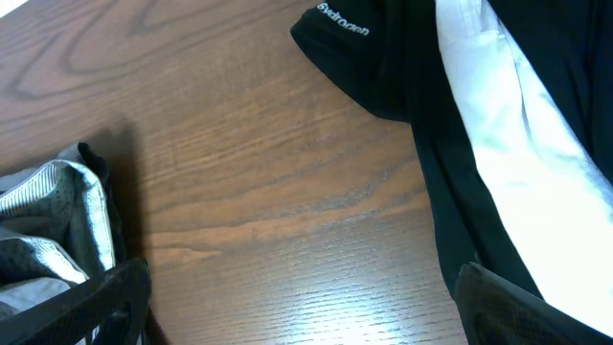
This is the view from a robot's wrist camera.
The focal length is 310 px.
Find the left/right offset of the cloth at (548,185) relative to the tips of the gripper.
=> Right: 5.8 in
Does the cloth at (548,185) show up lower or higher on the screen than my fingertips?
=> Higher
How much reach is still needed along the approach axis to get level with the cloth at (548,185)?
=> 3.7 in
